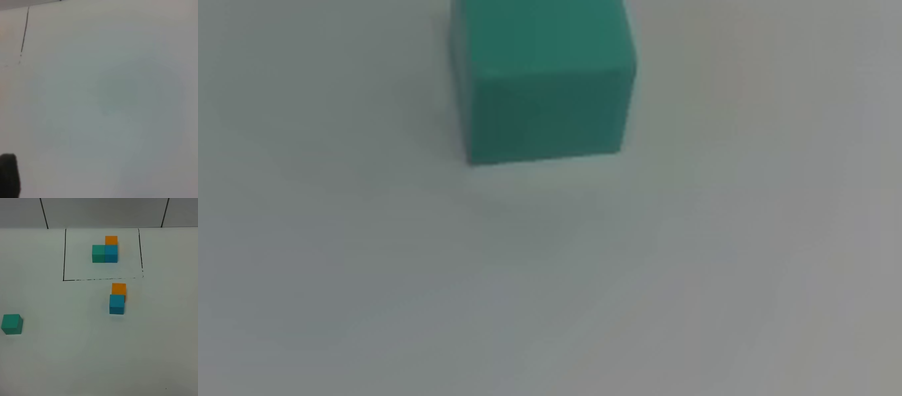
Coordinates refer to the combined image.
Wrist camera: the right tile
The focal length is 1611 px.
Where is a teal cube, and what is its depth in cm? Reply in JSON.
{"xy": [544, 49], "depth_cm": 39.4}
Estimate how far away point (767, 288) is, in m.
0.402
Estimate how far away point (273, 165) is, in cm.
42.5
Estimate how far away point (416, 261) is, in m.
0.408
